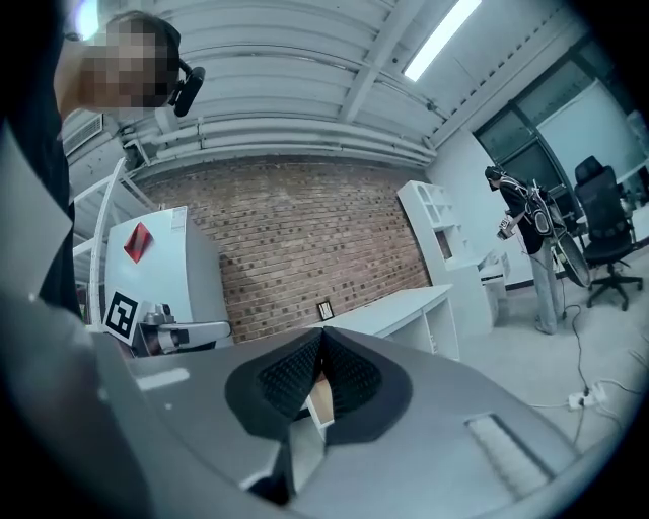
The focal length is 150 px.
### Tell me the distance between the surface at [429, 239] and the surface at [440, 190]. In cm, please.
108 cm

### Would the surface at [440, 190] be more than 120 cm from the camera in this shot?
Yes

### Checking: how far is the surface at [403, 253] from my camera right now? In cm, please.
171 cm

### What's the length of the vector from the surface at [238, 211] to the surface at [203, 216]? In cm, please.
33 cm

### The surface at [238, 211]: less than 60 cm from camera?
No

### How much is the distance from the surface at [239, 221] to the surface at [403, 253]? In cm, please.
177 cm

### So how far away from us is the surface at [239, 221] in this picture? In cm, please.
124 cm

